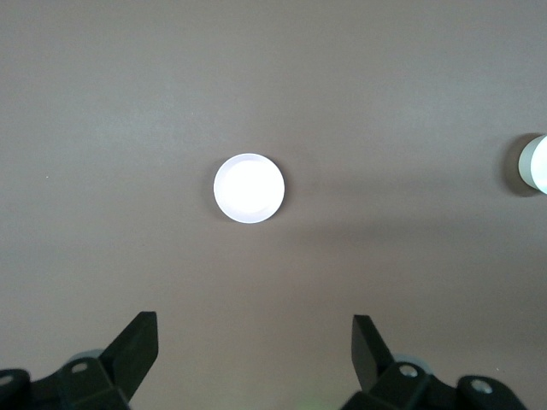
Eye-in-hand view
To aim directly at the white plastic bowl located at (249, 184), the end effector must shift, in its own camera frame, up.
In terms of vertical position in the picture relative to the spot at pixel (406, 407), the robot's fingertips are further up.
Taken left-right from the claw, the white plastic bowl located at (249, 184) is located 38 millimetres to the left.
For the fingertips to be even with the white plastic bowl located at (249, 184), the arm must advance 441 millimetres.
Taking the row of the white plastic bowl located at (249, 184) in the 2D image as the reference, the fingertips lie below it.
